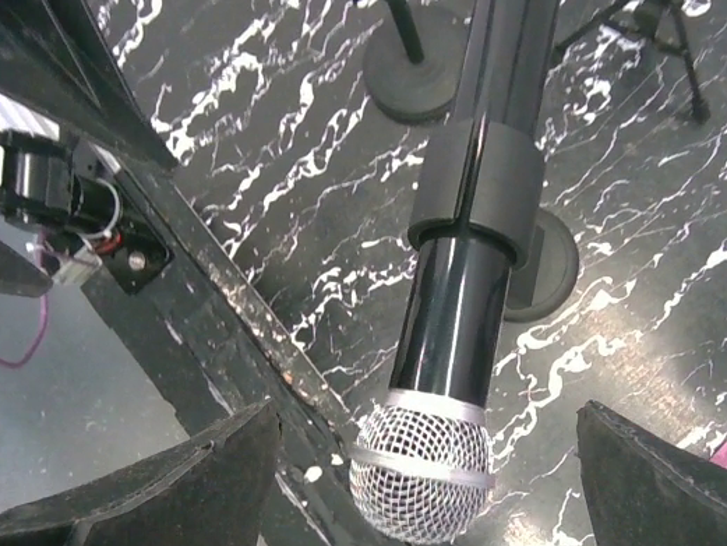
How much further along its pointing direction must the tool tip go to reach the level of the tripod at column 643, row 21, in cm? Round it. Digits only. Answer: 39
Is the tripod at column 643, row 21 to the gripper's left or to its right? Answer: right
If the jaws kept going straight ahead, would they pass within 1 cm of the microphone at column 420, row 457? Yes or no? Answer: no
